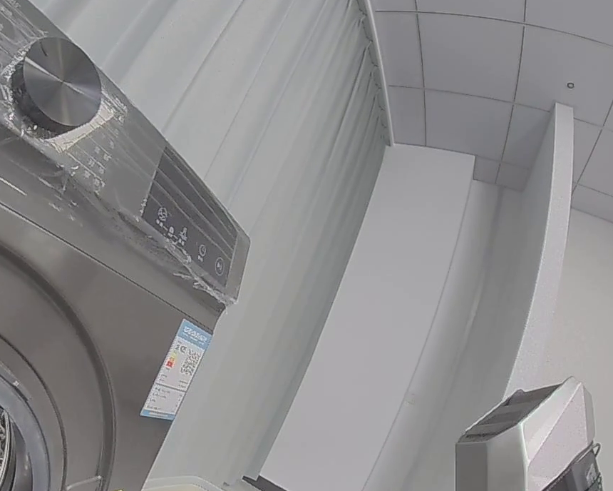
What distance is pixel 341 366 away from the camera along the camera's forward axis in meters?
2.472

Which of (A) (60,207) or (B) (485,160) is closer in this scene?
(A) (60,207)

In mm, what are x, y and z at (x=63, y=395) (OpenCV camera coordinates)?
(-198, 119, 242)

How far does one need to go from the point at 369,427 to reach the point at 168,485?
178.1 cm

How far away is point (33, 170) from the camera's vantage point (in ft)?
0.636

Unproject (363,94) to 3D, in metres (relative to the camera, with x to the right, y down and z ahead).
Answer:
(0.397, -0.988, 2.523)

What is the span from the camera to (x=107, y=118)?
0.246m

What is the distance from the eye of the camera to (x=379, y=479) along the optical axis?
2234 mm

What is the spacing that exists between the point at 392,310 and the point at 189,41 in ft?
6.914

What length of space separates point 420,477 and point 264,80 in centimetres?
245.5

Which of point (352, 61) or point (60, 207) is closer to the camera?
point (60, 207)

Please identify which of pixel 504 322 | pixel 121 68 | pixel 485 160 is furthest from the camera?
pixel 485 160

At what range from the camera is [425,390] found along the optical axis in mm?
2469

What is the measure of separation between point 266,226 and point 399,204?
66.32 inches

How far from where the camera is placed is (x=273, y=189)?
1.589 meters

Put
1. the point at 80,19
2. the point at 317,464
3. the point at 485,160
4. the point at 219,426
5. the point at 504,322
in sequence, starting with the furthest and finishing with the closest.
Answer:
the point at 485,160 → the point at 504,322 → the point at 317,464 → the point at 219,426 → the point at 80,19

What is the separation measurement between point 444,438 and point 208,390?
5.738 ft

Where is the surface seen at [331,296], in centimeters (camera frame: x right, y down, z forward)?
(17.4, 34.3, 261.0)

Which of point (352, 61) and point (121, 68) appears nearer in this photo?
point (121, 68)

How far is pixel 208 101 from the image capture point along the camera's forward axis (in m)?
1.151

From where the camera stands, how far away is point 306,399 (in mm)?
2385

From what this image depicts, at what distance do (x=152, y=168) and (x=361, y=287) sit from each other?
8.209 feet

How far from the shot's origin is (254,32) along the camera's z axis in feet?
4.333
